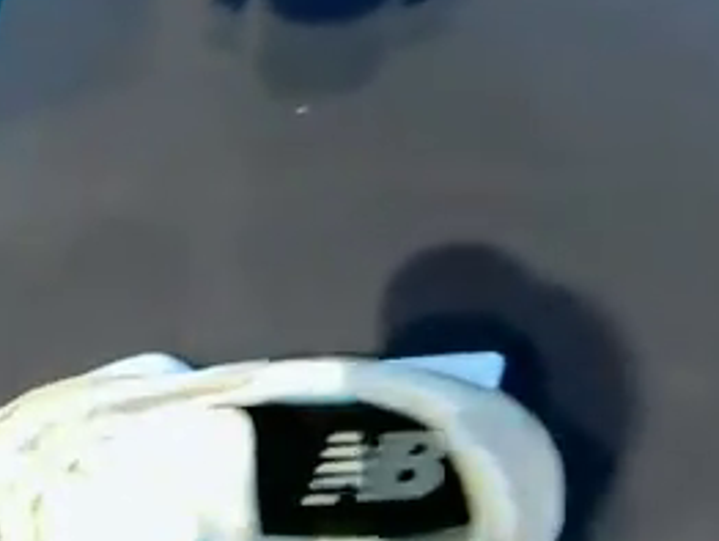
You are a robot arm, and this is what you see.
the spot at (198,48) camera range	11.8in
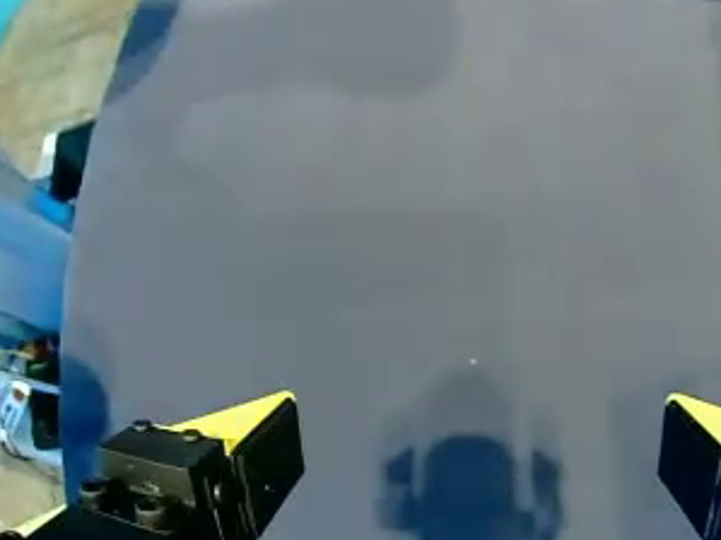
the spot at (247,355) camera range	16.1in
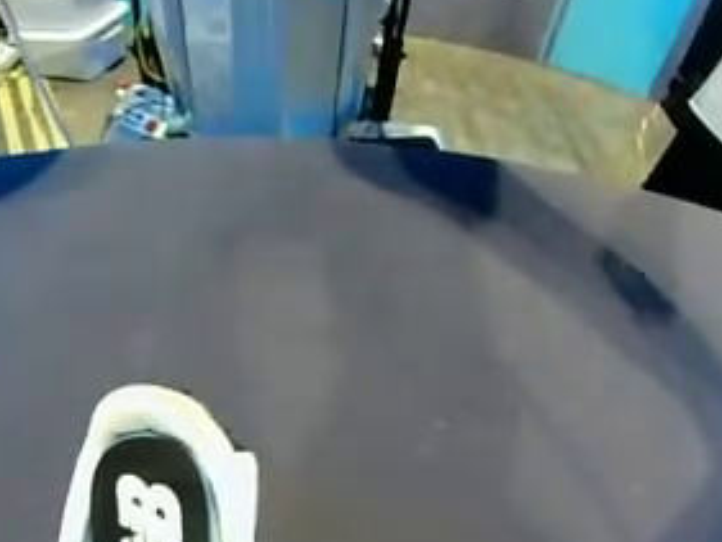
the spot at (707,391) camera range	16.1in
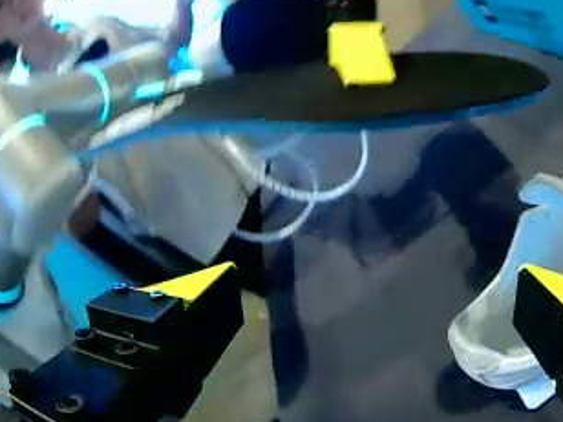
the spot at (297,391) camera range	19.9in
